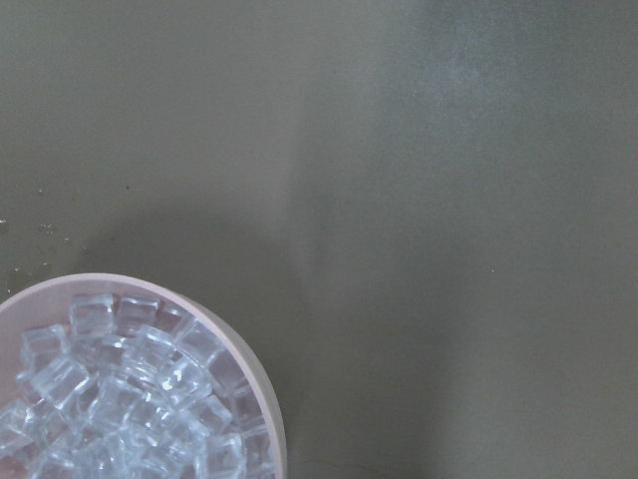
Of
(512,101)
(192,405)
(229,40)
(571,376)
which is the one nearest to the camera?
(192,405)

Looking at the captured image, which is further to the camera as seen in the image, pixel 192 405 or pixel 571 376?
pixel 571 376

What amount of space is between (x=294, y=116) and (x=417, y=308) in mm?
159

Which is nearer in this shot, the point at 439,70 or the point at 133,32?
the point at 439,70

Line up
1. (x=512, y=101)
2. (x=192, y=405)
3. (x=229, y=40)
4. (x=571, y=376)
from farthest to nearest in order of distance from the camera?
(x=229, y=40), (x=512, y=101), (x=571, y=376), (x=192, y=405)

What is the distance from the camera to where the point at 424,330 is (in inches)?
11.78

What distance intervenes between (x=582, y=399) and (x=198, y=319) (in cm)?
23.2

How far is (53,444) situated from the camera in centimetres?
27.1

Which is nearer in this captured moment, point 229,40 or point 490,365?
point 490,365

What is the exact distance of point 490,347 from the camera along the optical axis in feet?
0.954

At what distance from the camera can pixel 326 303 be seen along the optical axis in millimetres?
313

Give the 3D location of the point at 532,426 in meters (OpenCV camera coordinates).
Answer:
(0.130, 0.116, 0.282)

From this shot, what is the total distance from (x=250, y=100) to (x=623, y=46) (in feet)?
0.818

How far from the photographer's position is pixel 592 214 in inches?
11.29

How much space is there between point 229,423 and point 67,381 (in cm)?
10.3

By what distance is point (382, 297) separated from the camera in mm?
306

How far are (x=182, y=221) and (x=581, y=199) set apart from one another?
26.9cm

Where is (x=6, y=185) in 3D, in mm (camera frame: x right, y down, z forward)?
(-252, -42, 368)

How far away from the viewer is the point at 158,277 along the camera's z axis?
1.110 feet

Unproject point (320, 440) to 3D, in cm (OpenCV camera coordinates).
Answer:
(0.0, 13.4, 30.5)

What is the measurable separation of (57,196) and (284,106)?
19.2 cm

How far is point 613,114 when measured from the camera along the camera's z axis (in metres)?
0.290

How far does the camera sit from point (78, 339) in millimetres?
276
